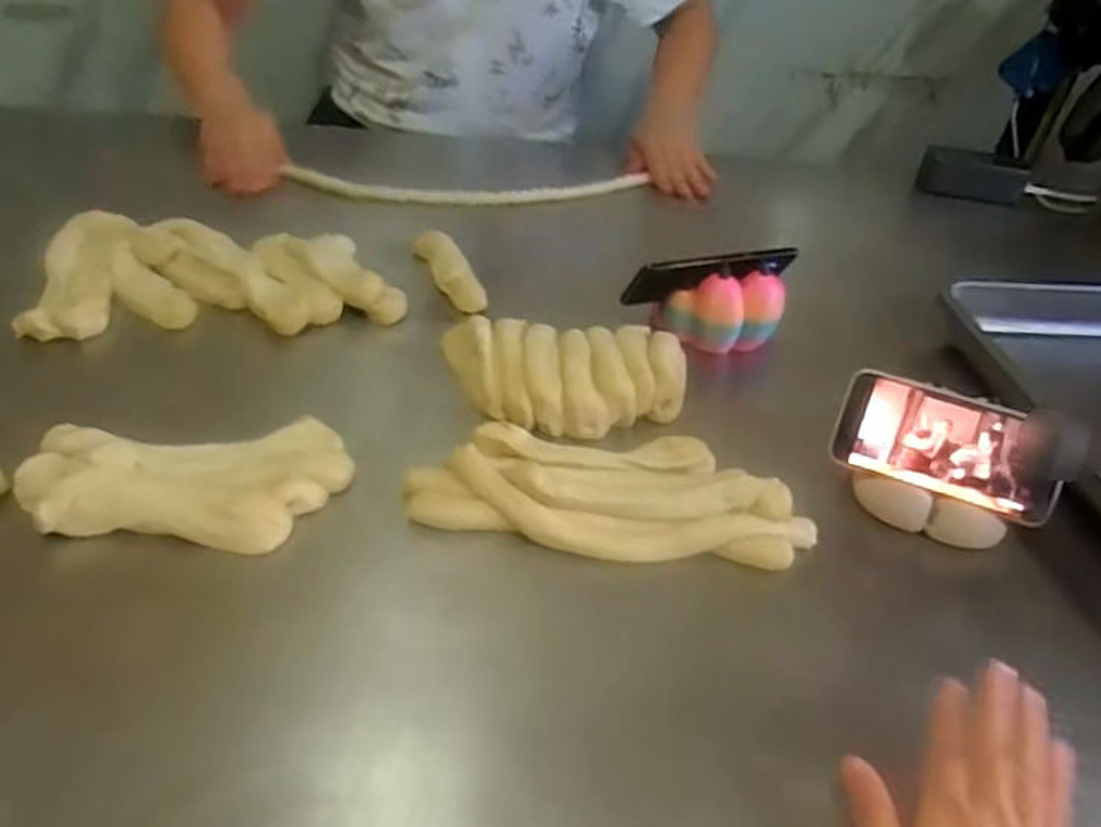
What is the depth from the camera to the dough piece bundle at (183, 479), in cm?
56.8
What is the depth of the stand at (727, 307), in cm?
77.6
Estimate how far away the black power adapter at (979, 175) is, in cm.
114.9
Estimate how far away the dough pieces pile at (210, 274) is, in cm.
78.6
